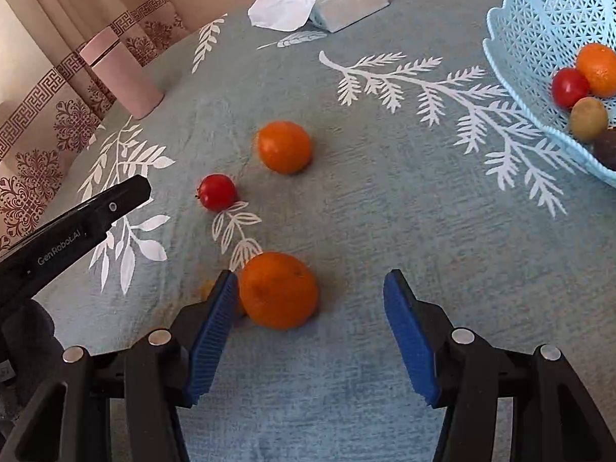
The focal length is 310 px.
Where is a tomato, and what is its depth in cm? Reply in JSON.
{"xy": [217, 191], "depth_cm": 21.5}
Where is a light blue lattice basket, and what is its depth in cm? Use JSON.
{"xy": [540, 34], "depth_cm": 16.3}
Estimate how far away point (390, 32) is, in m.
0.286
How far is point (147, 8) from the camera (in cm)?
86.6
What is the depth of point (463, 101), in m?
0.195
